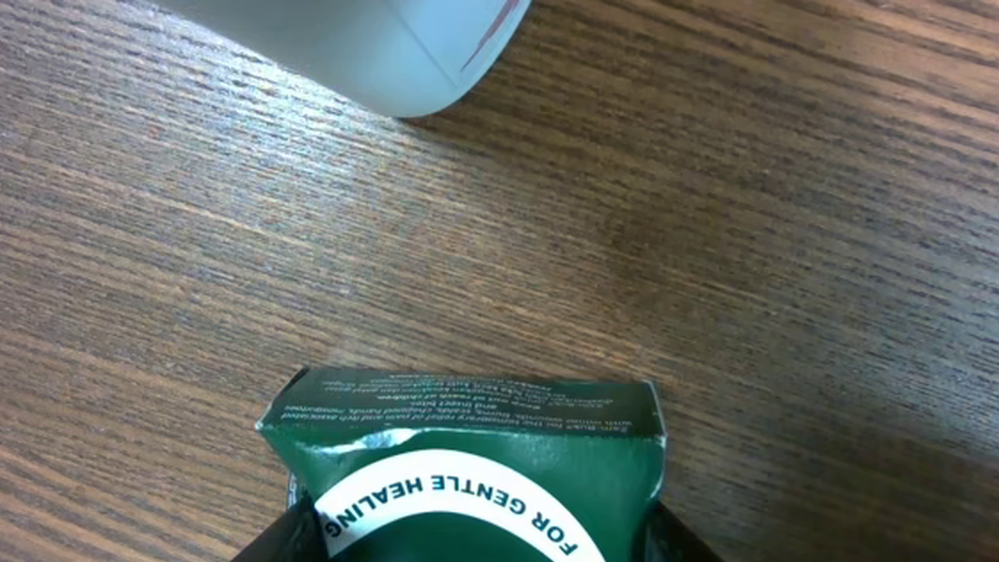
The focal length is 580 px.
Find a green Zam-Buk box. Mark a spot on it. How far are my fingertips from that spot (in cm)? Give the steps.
Where the fingertips would meet: at (479, 526), depth ≈ 9.5 cm
Green Zam-Buk box: at (480, 479), depth ≈ 8.5 cm
Forward = object depth - fingertip depth = 8.5 - 9.5 = -1.0 cm
Right of the fingertips ≈ 0.0 cm
Down from the fingertips ≈ -1.0 cm
Total distance = sqrt(forward^2 + right^2 + down^2) = sqrt((-1.0)^2 + 0.0^2 + (-1.0)^2) = 1.4 cm
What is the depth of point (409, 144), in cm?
10.4
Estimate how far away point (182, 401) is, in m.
0.118
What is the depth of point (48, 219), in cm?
11.3
